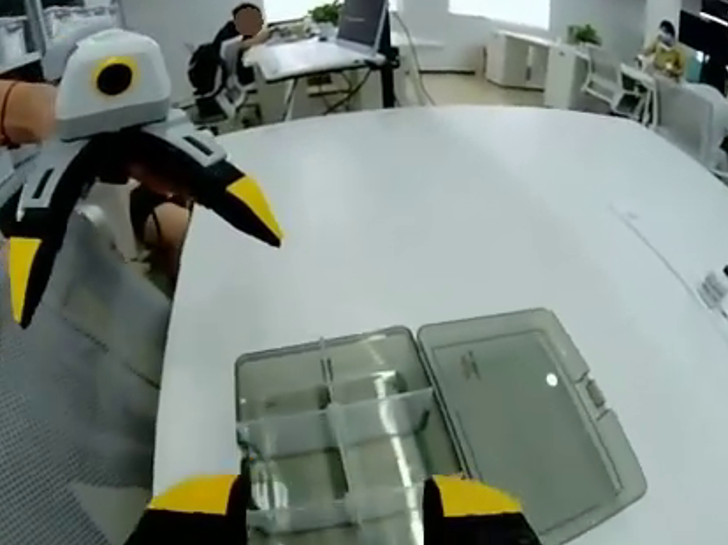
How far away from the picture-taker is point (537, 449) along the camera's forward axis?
19.4 centimetres

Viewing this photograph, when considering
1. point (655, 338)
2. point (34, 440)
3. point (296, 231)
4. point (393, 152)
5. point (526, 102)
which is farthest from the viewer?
point (526, 102)

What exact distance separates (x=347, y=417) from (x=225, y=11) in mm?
4028

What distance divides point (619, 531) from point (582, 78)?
13.213 ft

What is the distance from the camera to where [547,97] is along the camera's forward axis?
340.3 cm

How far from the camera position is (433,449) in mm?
210

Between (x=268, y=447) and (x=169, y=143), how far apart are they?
0.209 m

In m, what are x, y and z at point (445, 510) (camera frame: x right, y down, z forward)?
(0.022, 0.058, 0.077)

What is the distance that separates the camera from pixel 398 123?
0.688 m

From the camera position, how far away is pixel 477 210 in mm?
437

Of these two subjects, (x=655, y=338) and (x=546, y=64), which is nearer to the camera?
(x=655, y=338)

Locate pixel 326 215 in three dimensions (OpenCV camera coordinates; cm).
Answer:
(-4.4, -6.8, 43.7)

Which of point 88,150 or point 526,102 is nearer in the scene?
point 88,150

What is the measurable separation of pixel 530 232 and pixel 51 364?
48.3 cm

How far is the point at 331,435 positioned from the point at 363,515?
5.6 cm

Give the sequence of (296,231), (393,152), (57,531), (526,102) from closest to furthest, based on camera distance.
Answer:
(57,531), (296,231), (393,152), (526,102)

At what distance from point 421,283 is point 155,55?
11.18 inches

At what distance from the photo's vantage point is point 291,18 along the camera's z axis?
357.2 centimetres

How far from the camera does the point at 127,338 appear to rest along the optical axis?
0.924ft

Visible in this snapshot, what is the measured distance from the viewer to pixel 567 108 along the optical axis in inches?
123.18

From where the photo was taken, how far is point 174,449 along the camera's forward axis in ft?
0.720

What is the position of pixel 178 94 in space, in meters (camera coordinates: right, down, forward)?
(-1.760, -1.814, 3.032)

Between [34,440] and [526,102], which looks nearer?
[34,440]
